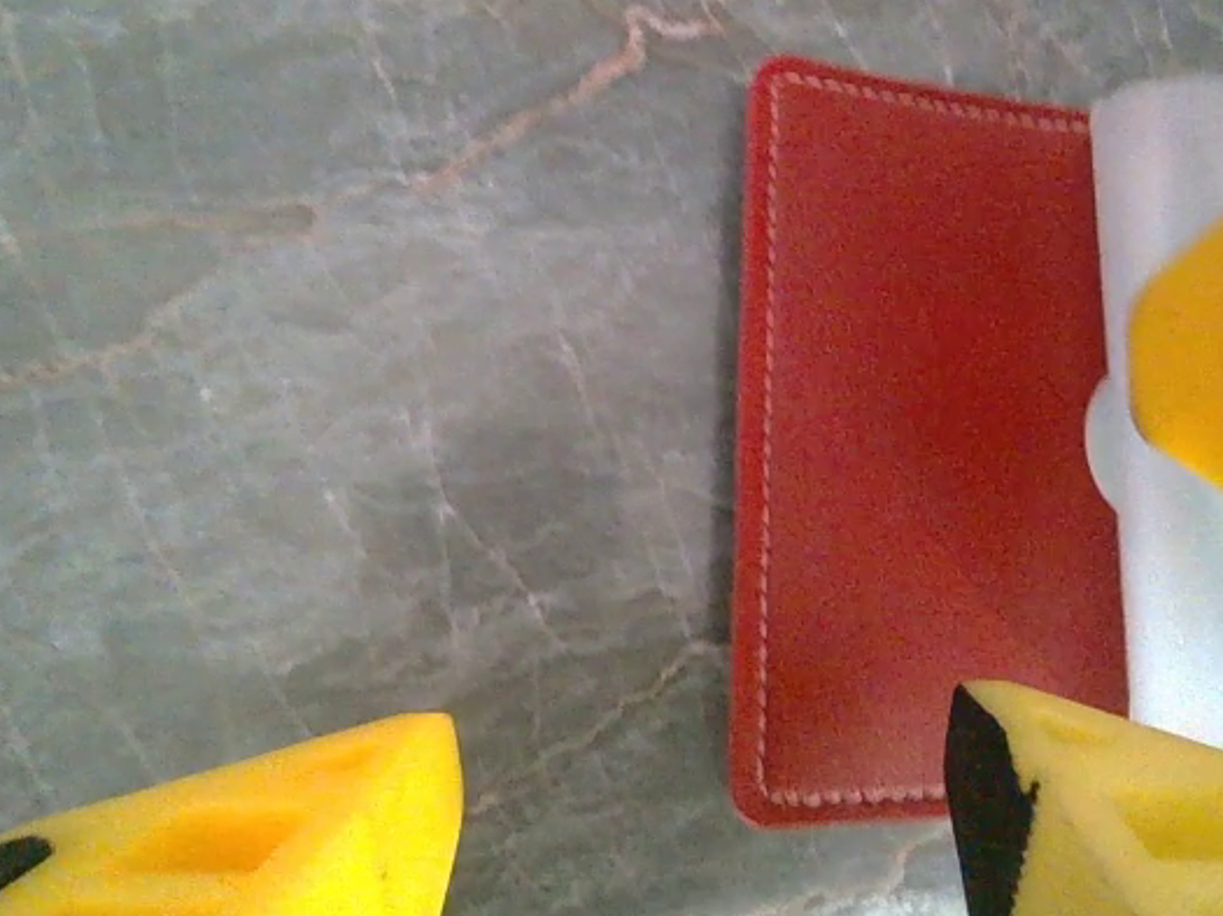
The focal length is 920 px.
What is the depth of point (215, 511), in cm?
11.7
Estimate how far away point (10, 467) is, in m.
0.113
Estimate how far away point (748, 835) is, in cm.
12.5
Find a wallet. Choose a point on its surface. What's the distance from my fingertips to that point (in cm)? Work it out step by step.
Where the fingertips would meet: at (701, 733), depth ≈ 9.4 cm
Wallet: at (925, 525), depth ≈ 12.9 cm
Ahead = object depth − fingertip depth = 12.9 − 9.4 = 3.5 cm
Right of the fingertips ≈ 3.2 cm
Down from the fingertips ≈ -1.6 cm
Distance = √(ahead² + right² + down²) = √(3.5² + 3.2² + (-1.6)²) = 5.0 cm
